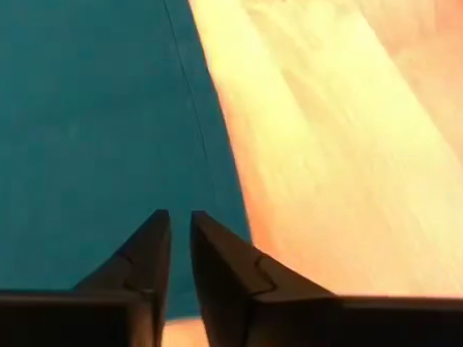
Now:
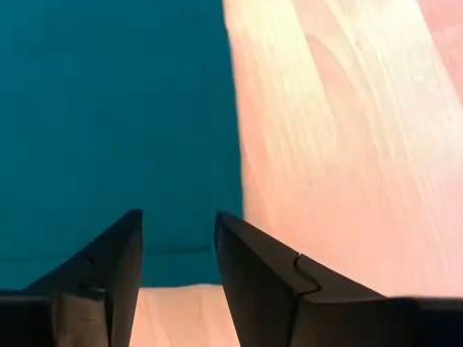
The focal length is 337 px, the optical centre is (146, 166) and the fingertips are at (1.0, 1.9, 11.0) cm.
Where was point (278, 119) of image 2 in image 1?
[271, 154]
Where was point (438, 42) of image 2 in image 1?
[400, 66]
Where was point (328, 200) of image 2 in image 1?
[327, 222]
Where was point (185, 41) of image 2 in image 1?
[176, 92]
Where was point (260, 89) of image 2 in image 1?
[251, 129]
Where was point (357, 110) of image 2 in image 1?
[341, 136]
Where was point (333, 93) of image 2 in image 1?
[316, 125]
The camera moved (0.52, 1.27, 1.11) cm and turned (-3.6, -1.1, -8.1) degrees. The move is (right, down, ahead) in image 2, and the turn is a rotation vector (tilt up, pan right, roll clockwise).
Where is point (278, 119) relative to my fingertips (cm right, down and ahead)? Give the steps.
In image 1: (271, 154)
Lens distortion: small
With the camera's turn undone = (271, 154) rotated by (3.6, 1.1, 8.1) degrees = (281, 151)
Parallax in y = 151 - 119 = 32 px
Pixels from centre = 151 - 166 = -15 px
Depth = (focal length * move down - pixels from centre * move ahead) / parallax = (337 * 1.27 - (-15) * 1.11) / 32 = (427.99 - (-16.65)) / 32 = 444.64 / 32 = 13.9 cm
Right of the camera = (x - centre x) * depth / focal length = (278 - 146) * 13.9 / 337 = 5.4 cm
Down from the camera = (y - centre y) * depth / focal length = (119 - 166) * 13.9 / 337 = -1.9 cm
From the fingertips = (right, down, depth) - fingertips = (5.4, -1.9, 13.9) - (1.0, 1.9, 11.0) = (4.4, -3.8, 2.9) cm
Between the fingers? no
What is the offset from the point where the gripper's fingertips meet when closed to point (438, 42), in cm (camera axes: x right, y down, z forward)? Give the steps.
In image 1: (400, 66)
Lens distortion: small
With the camera's turn undone = (400, 66) rotated by (3.6, 1.1, 8.1) degrees = (428, 80)
Parallax in y = 80 - 42 = 38 px
Pixels from centre = 80 - 166 = -86 px
Depth = (focal length * move down - pixels from centre * move ahead) / parallax = (337 * 1.27 - (-86) * 1.11) / 38 = (427.99 - (-95.46)) / 38 = 523.45 / 38 = 13.8 cm
Right of the camera = (x - centre x) * depth / focal length = (438 - 146) * 13.8 / 337 = 12.0 cm
Down from the camera = (y - centre y) * depth / focal length = (42 - 166) * 13.8 / 337 = -5.1 cm
From the fingertips = (right, down, depth) - fingertips = (12.0, -5.1, 13.8) - (1.0, 1.9, 11.0) = (11.0, -7.0, 2.8) cm
Between the fingers? no
